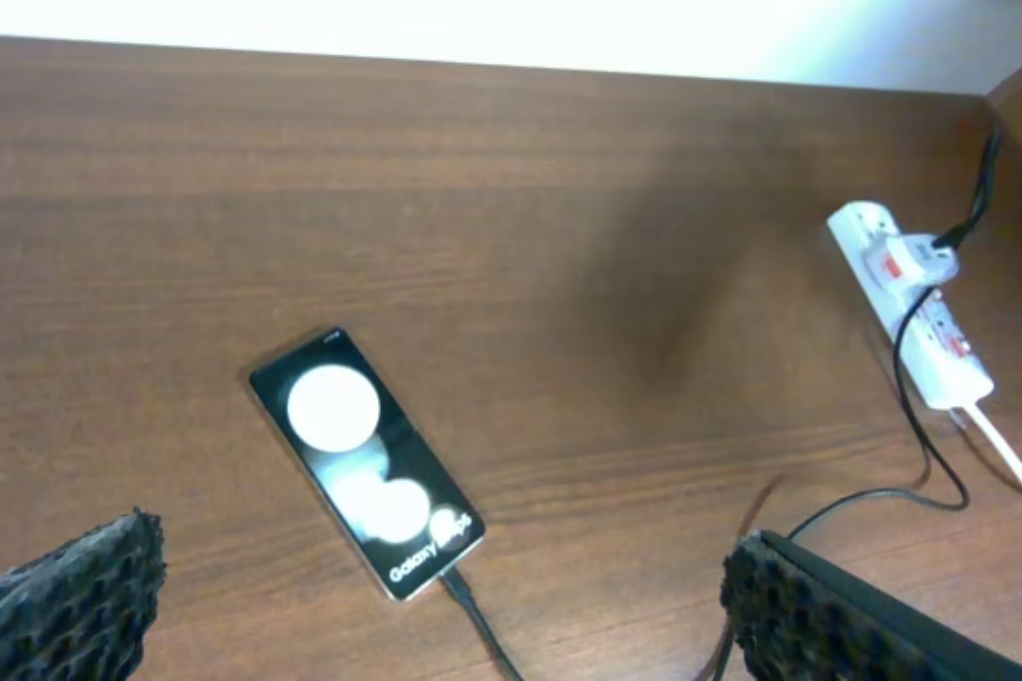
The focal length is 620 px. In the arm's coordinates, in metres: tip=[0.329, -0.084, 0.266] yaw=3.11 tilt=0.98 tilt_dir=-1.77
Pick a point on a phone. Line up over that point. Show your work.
Phone: pixel (404, 509)
Spot straight below the gripper: (328, 643)
Error right in the image ≈ 0.037 m
Error up in the image ≈ 0.074 m
Image right, in the arm's axes = (cos(yaw), sin(yaw)) = (cos(3.11), sin(3.11)) = (-1.000, 0.032)
Image up, in the arm's axes = (-sin(yaw), cos(yaw)) = (-0.032, -1.000)
Move = error right × image right + error up × image up = 0.037 × (-1.000, 0.032) + 0.074 × (-0.032, -1.000) = (-0.039, -0.073) m
Target = tip + move = (0.329, -0.084) + (-0.039, -0.073) = (0.290, -0.157) m
Length of the move = √((-0.039)² + (-0.073)²) = 0.083 m
Lined up already (within 0.02 m)? 0.083 ≥ 0.02, so no
